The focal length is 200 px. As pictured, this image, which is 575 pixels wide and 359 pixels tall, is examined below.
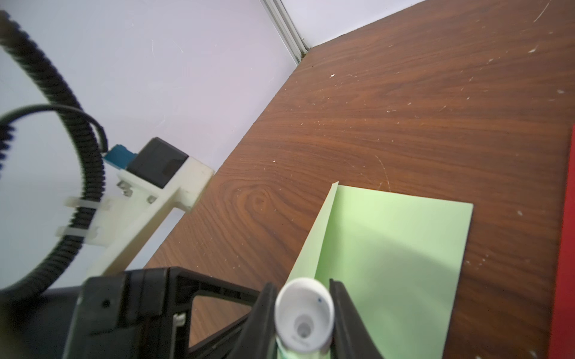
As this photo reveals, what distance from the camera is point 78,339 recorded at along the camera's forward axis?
87mm

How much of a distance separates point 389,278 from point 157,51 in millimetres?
509

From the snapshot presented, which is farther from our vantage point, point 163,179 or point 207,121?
point 207,121

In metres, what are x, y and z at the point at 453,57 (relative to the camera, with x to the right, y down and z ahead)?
(0.190, -0.140, 0.239)

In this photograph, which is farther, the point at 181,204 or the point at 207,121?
the point at 207,121

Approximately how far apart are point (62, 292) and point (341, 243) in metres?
0.18

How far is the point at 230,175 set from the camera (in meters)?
0.42

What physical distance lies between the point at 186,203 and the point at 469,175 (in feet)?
0.71

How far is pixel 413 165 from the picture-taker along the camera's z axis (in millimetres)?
190

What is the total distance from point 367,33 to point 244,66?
0.951 feet

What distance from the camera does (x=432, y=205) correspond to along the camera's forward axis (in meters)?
0.16

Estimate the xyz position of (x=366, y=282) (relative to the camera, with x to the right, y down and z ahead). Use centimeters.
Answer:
(5.4, 7.3, 15.3)

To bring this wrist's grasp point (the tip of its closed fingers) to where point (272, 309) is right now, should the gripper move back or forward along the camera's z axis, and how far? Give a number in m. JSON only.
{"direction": "back", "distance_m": 0.022}

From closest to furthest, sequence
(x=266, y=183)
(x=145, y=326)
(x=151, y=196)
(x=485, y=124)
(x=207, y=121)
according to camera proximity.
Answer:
(x=145, y=326), (x=151, y=196), (x=485, y=124), (x=266, y=183), (x=207, y=121)

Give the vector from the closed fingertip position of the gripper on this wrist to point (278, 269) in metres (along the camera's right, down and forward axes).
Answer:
(-0.019, 0.035, 0.111)

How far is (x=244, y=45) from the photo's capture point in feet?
1.59

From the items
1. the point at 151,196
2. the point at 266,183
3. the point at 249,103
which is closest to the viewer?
the point at 151,196

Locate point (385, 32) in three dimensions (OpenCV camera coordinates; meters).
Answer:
(0.170, -0.262, 0.375)

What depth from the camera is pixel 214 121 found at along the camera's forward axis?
47.2 centimetres

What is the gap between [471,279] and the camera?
121mm

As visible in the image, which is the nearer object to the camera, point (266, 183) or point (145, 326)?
point (145, 326)

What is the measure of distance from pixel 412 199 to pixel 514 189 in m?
0.06

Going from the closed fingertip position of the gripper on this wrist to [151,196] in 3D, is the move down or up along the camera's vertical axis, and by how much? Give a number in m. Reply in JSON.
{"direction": "up", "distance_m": 0.041}

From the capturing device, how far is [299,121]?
0.39m

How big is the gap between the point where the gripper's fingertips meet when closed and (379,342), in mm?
78

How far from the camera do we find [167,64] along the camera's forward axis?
15.58 inches

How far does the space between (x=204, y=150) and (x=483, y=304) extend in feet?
1.63
